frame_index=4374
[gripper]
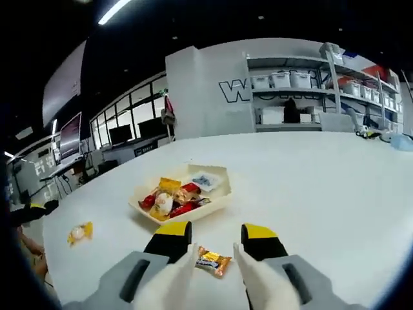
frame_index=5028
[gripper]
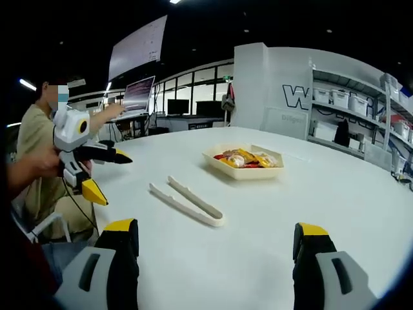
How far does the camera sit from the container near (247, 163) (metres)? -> 0.29
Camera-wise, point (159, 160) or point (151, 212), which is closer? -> point (151, 212)
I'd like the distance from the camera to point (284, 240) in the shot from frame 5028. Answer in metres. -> 0.13
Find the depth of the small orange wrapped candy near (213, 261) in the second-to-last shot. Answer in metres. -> 0.12
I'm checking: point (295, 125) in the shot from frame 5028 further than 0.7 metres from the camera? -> yes
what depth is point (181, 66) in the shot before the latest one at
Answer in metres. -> 2.27
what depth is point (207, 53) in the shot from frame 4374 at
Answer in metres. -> 2.22
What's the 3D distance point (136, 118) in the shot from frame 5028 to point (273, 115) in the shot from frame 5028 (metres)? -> 1.18
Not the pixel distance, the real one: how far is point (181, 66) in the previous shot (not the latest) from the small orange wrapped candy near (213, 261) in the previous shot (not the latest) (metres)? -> 3.09
